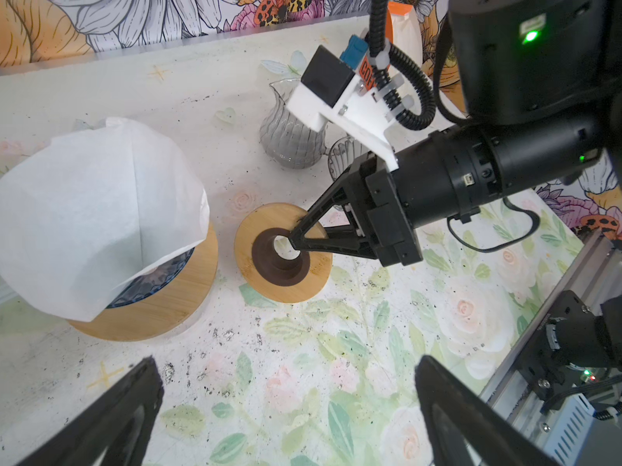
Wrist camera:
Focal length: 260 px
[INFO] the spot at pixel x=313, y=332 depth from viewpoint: 0.339 m
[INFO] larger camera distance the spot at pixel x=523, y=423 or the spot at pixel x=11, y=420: the spot at pixel x=523, y=423
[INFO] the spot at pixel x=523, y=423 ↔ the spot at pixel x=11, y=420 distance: 0.582 m
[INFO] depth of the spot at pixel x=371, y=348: 0.356 m
